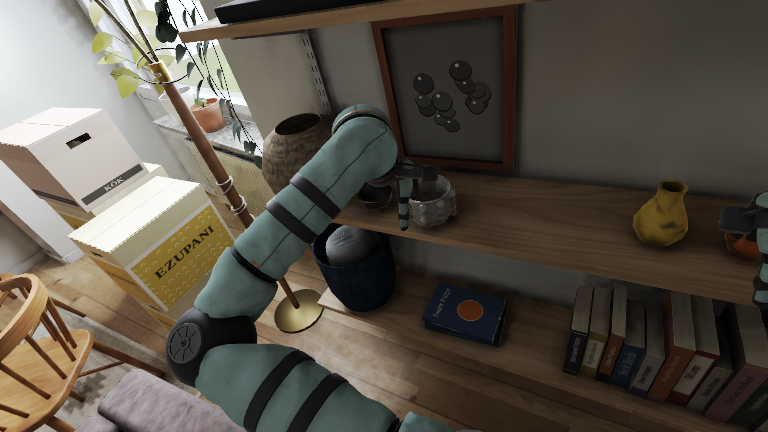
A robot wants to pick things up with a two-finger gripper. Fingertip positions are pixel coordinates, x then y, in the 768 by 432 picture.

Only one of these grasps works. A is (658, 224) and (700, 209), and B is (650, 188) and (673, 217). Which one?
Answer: B

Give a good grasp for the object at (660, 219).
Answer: [[638, 202], [696, 200]]

